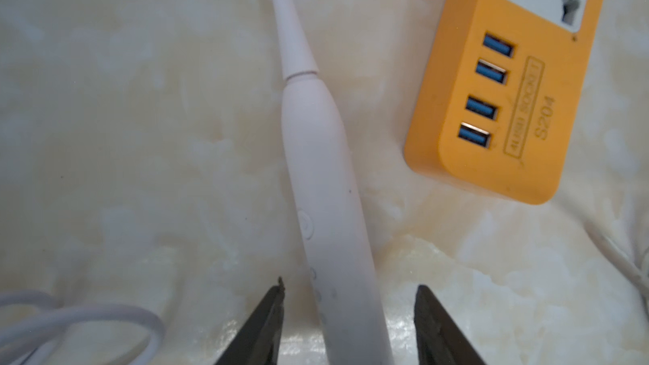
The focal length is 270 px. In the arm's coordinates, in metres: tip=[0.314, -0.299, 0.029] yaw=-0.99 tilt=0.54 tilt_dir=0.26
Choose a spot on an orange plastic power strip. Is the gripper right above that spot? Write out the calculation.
Orange plastic power strip: pixel (511, 81)
Going straight down, the gripper lands at: (351, 302)
Gap right in the image ≈ 0.052 m
Gap up in the image ≈ 0.071 m
Image right, in the arm's axes = (cos(yaw), sin(yaw)) = (cos(-0.99), sin(-0.99)) = (0.549, -0.836)
Image up, in the arm's axes = (-sin(yaw), cos(yaw)) = (0.836, 0.549)
Move = gap right * image right + gap up * image up = 0.052 * (0.549, -0.836) + 0.071 * (0.836, 0.549) = (0.088, -0.004) m
New position = tip + move = (0.314, -0.299) + (0.088, -0.004) = (0.402, -0.303) m
Length of the move = sqrt(0.088^2 + (-0.004)^2) = 0.088 m
Lined up (within 0.02 m)? 0.088 >= 0.02, so no
